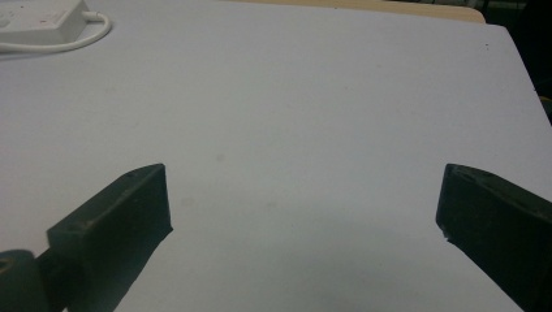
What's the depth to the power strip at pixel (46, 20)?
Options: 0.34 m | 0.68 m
0.34 m
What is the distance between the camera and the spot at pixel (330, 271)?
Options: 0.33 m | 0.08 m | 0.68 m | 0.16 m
0.16 m
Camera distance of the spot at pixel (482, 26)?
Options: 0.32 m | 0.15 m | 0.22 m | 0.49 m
0.32 m
